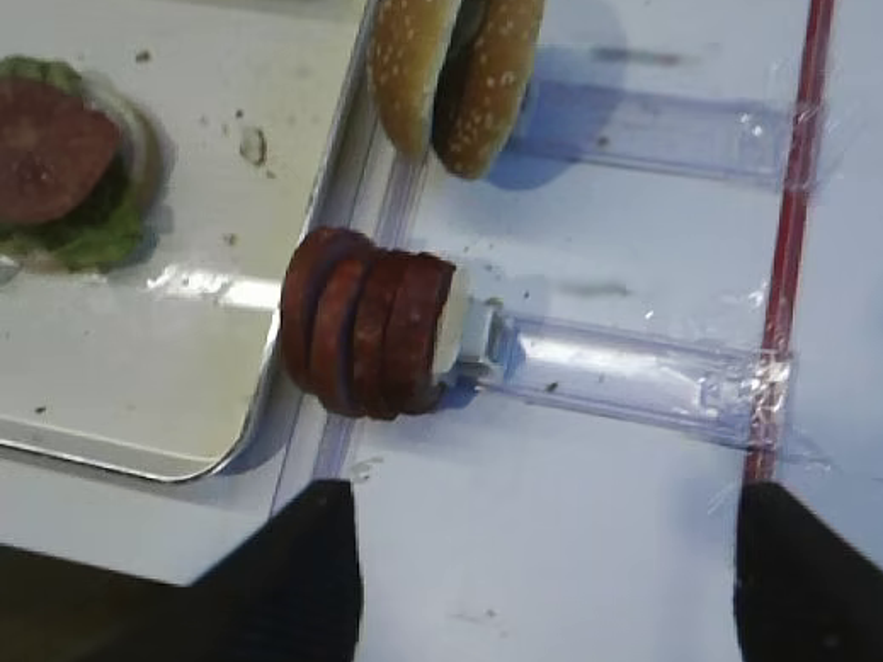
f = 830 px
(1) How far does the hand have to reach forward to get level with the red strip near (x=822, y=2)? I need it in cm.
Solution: 29.3 centimetres
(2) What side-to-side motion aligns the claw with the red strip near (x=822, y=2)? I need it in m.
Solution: Right by 0.122 metres
